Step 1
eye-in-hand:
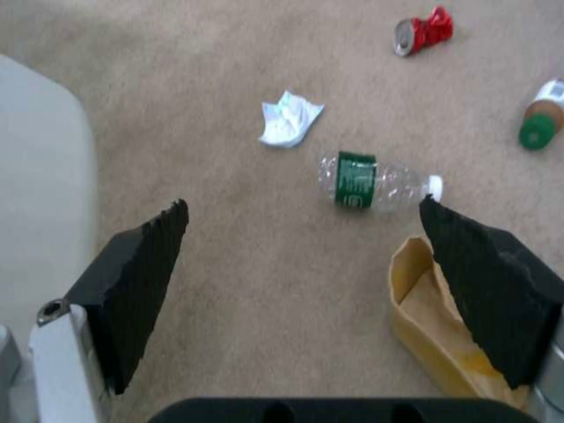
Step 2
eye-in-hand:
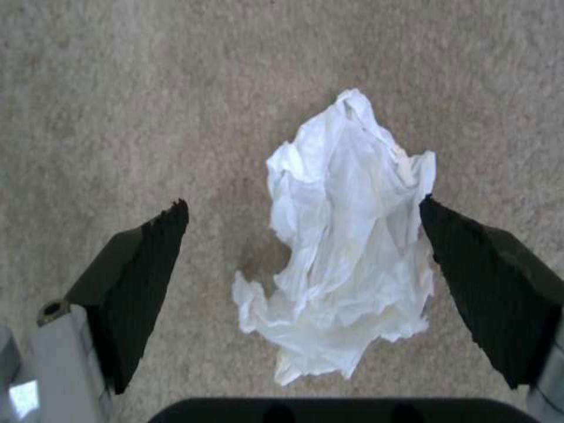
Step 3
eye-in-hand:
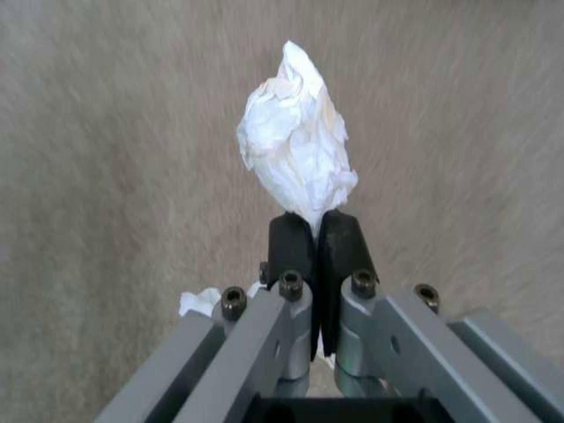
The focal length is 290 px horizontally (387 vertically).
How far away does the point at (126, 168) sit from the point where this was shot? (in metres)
0.269 m
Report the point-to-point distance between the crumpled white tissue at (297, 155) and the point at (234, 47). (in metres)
0.163 m
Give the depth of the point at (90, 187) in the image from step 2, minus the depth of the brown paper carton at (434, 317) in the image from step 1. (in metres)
-0.158 m
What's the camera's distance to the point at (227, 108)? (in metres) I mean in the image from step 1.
0.607 m
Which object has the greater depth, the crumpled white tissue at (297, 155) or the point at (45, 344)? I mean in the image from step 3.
The point at (45, 344)
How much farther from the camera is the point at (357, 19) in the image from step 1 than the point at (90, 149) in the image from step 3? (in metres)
0.462 m
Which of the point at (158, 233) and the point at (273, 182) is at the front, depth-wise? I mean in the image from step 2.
The point at (158, 233)
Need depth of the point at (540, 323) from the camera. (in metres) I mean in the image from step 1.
0.069 m
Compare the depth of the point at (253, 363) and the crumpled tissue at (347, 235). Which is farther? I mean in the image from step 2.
The point at (253, 363)
